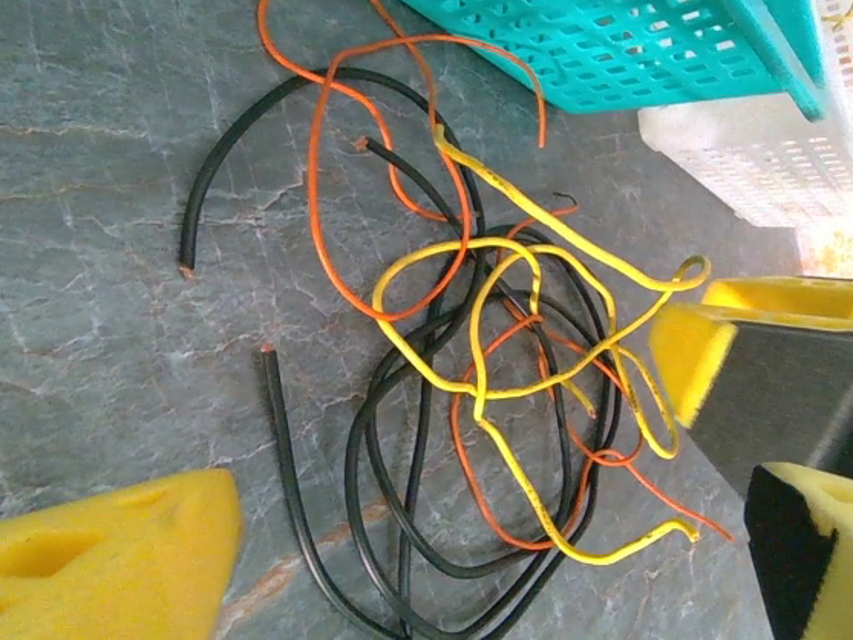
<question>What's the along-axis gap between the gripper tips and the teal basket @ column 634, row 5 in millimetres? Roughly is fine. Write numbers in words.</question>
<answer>One hundred thirty-eight millimetres</answer>
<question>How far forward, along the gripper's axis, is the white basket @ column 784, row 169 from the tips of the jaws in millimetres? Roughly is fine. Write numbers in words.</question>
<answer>Two hundred sixty-eight millimetres</answer>
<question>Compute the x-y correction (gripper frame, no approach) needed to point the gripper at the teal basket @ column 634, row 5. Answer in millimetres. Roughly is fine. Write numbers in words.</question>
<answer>Forty-five millimetres right / sixty-six millimetres up</answer>
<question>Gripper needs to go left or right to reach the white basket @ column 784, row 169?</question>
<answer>Right</answer>
